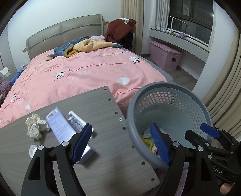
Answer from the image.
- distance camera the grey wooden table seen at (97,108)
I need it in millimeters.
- 243 millimeters
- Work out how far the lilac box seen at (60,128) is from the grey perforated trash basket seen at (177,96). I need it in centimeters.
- 36.8 centimeters
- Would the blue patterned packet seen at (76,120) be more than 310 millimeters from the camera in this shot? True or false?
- false
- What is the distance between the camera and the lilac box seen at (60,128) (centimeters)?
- 16.6 centimeters
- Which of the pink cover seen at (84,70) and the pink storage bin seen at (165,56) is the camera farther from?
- the pink storage bin
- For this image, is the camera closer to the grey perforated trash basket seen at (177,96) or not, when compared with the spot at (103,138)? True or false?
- false
